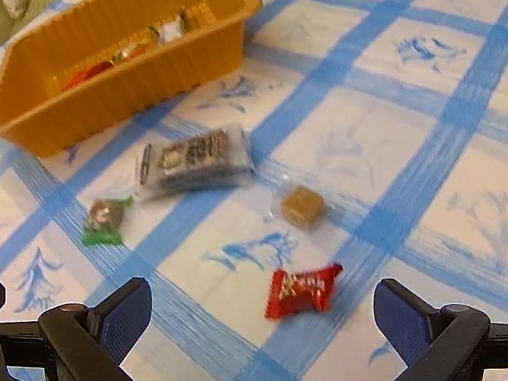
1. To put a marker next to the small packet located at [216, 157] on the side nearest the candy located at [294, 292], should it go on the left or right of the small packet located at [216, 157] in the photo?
right
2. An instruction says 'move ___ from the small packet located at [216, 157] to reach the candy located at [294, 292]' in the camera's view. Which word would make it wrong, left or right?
left
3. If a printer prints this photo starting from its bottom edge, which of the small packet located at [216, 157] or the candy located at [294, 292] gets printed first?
the candy
